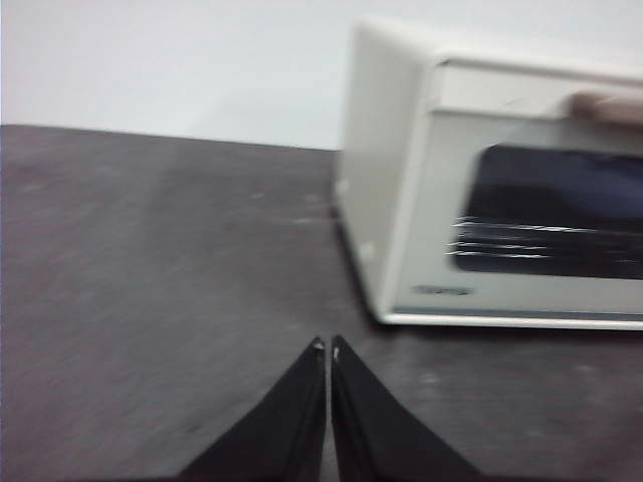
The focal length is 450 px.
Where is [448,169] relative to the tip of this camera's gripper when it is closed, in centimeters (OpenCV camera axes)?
(6.7, -7.1, 13.8)

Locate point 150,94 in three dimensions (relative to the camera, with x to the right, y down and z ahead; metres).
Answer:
(-0.250, -0.206, 0.642)

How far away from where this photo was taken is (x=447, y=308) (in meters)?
0.317

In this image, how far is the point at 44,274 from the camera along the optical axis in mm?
356

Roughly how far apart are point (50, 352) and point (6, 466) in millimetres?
81

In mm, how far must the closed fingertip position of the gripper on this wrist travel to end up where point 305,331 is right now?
215

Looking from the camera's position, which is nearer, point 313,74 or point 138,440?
point 138,440

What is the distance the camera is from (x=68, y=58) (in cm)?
60.8

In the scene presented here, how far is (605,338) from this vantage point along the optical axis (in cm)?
37.3

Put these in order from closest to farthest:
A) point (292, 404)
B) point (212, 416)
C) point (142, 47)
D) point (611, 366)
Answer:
point (292, 404), point (212, 416), point (611, 366), point (142, 47)

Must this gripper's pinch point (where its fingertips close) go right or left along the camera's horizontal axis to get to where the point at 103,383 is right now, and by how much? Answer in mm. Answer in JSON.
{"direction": "left", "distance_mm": 135}

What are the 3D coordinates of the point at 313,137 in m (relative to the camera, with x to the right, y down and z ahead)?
(-0.023, -0.161, 0.701)

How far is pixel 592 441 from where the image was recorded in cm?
28.0

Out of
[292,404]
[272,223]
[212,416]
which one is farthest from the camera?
[272,223]

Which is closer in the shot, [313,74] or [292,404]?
[292,404]

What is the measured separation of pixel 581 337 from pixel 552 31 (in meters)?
0.484

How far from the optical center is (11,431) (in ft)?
0.784

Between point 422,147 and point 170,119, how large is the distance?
0.514 metres

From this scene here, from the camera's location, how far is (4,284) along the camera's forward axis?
1.118ft

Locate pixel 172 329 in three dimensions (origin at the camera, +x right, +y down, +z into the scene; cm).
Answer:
(-11.0, 6.2, 32.0)

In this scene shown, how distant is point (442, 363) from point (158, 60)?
1.783ft

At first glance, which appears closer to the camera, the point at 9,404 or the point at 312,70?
the point at 9,404

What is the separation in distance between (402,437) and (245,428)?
26 millimetres

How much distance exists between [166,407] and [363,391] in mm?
213

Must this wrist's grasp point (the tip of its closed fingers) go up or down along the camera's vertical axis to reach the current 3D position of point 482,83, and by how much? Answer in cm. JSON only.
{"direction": "up", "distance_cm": 11.1}

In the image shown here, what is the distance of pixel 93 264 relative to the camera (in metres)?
0.376

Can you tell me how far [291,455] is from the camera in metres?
0.070
